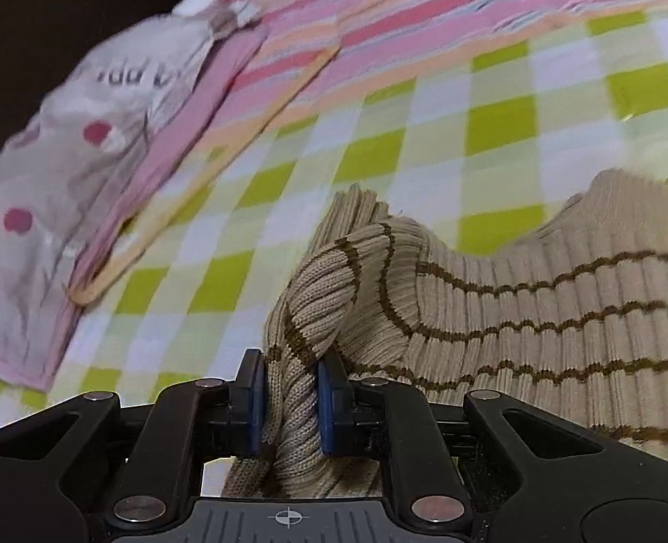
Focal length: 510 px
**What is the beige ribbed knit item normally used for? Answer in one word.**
Wearing

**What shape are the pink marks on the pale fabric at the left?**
The pink marks are round dots.

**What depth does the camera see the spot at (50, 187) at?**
The camera sees the spot at (50, 187) at a depth of 52.8 cm.

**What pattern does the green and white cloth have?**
It has a checked pattern of green and white squares.

